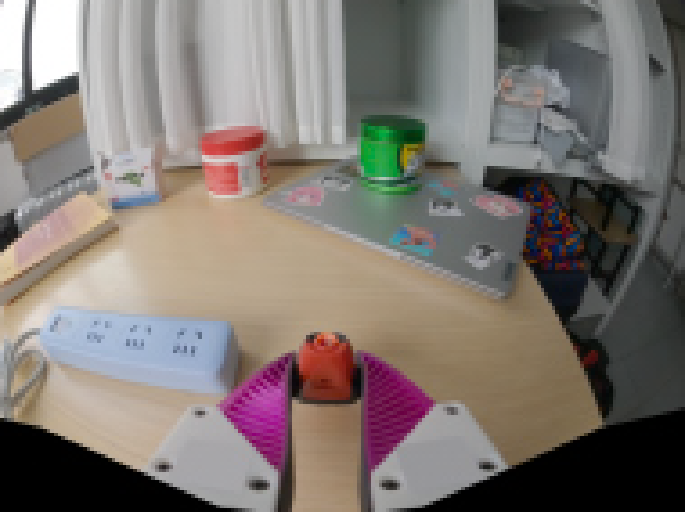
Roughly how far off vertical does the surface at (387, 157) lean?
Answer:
3°.
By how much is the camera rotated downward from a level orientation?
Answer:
36°.
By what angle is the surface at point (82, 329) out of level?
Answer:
4°.
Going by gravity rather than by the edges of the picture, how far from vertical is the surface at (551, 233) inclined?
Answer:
62°.
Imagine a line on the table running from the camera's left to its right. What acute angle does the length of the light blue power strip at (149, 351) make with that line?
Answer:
5°.
